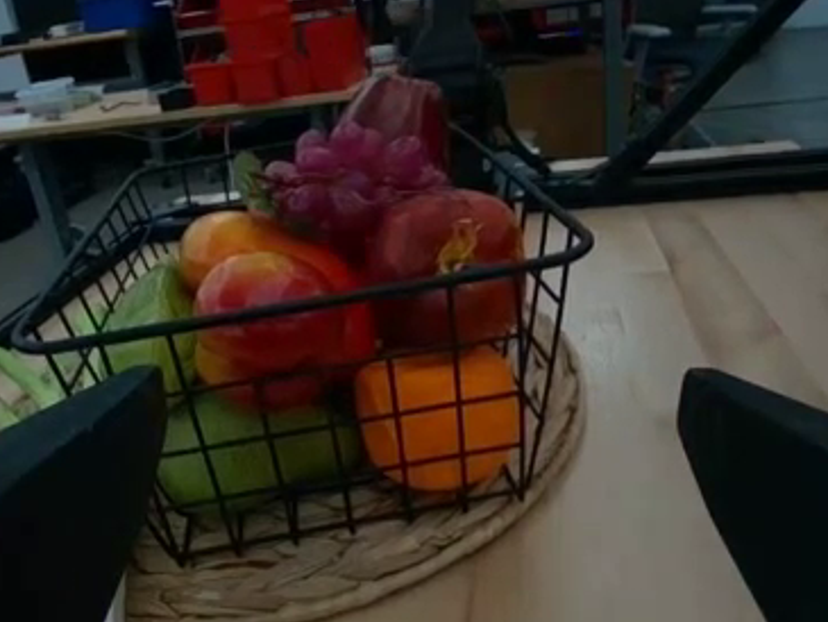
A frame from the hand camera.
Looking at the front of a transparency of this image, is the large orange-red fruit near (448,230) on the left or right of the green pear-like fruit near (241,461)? right
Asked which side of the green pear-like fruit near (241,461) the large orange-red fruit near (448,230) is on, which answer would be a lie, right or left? left
